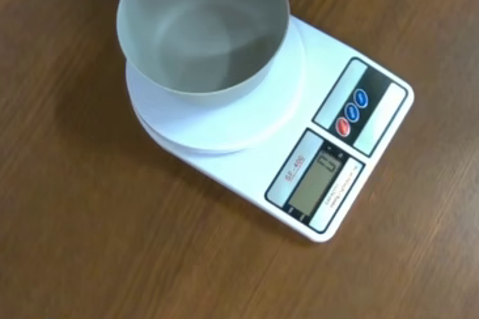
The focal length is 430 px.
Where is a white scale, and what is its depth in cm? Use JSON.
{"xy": [289, 144], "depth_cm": 33.8}
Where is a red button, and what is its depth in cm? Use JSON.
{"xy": [342, 127], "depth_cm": 34.3}
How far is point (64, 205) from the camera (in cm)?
35.9
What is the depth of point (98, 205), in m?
0.358
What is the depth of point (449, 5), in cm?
38.2
